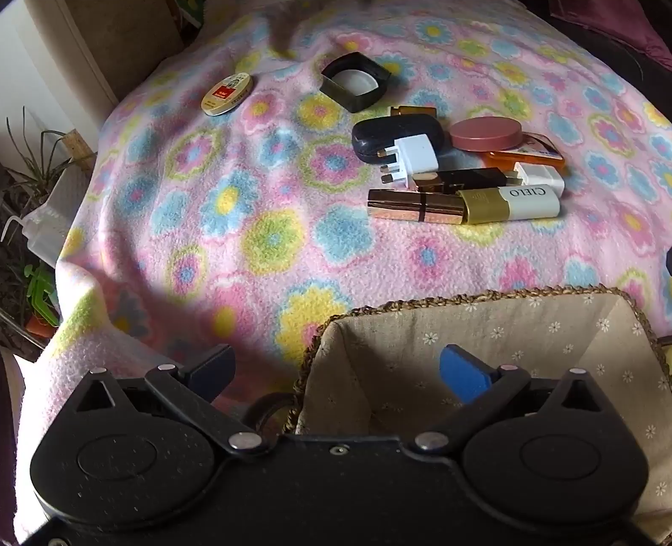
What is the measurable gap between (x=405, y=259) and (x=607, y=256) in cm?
17.4

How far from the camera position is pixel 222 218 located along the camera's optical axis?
0.254 m

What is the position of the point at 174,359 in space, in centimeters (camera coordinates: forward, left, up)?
(21.7, 12.6, -6.7)

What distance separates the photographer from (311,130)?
0.972ft

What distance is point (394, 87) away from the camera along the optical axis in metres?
0.317

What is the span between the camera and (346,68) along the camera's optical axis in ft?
1.014

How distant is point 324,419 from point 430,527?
5.12 inches

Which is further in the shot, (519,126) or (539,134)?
(539,134)

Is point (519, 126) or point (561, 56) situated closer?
point (519, 126)

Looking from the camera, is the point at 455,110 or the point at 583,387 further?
the point at 455,110

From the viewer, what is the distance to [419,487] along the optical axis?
0.047m

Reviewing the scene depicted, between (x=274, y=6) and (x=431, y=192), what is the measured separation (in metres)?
0.583

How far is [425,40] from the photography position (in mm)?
354

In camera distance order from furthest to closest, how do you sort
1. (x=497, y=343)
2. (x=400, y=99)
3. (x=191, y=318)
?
1. (x=400, y=99)
2. (x=191, y=318)
3. (x=497, y=343)

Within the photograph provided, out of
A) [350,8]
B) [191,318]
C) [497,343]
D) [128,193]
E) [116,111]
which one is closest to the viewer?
[497,343]

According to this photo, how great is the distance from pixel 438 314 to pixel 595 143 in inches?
12.22

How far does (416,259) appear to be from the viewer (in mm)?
205

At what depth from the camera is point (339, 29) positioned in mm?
361

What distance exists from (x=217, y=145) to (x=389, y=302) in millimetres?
251

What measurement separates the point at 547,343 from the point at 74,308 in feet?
1.014

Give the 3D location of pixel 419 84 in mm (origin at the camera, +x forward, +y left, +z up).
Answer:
(311, -97, 220)

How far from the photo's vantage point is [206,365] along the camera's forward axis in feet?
0.339

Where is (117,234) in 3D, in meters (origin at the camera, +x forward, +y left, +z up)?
(0.252, 0.212, 0.037)
